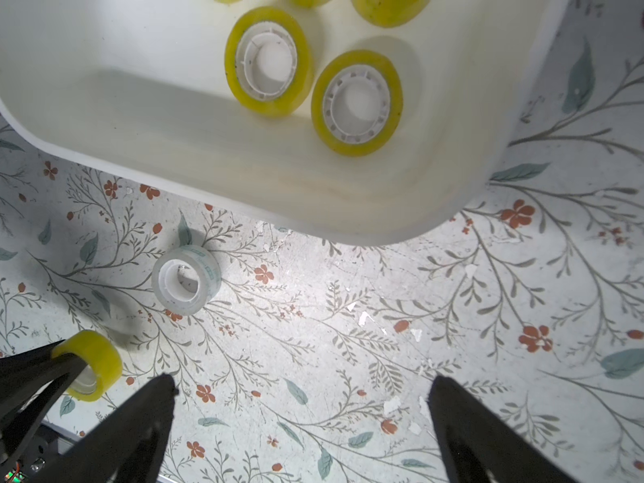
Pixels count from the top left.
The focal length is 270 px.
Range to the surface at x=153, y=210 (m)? 0.199 m
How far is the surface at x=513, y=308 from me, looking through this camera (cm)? 17.8 cm
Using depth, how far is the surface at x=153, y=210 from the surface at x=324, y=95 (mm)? 149 mm
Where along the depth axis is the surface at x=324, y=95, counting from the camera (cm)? 14.5 cm
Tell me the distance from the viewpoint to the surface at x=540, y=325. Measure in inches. 7.0 in
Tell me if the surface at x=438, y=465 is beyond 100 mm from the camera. Yes
